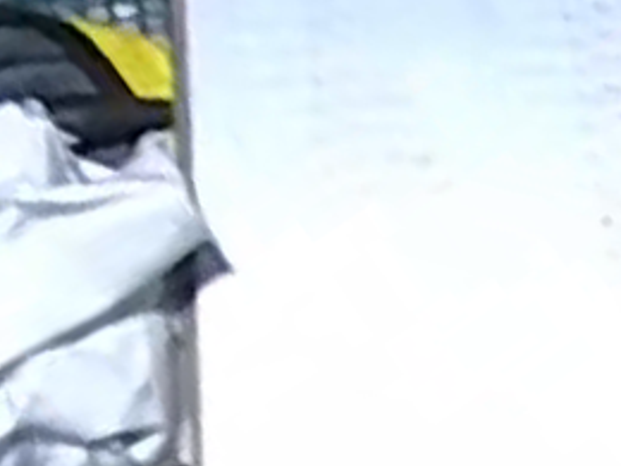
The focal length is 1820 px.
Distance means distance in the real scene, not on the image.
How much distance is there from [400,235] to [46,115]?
0.122 metres

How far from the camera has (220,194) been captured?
0.609 m

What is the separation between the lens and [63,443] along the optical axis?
1.806ft

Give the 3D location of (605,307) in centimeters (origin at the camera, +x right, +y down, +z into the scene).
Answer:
(9.6, 2.4, 58.7)

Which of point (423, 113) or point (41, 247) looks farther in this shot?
point (423, 113)

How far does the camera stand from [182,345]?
58.5 cm

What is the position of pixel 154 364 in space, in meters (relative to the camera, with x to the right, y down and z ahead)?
(-0.048, 0.041, 0.568)

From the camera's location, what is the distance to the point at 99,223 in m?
0.552

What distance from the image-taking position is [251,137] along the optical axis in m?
0.618

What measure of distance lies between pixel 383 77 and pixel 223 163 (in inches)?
2.49

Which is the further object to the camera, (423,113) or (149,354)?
(423,113)

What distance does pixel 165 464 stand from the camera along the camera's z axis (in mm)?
562

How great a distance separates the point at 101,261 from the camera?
549mm

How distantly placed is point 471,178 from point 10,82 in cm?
16.4

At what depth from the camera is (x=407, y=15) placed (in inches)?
25.40

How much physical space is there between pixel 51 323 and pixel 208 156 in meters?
0.100

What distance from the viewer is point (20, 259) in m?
0.555

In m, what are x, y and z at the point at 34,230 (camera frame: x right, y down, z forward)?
(-0.084, -0.001, 0.560)

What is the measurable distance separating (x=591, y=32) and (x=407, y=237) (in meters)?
0.113
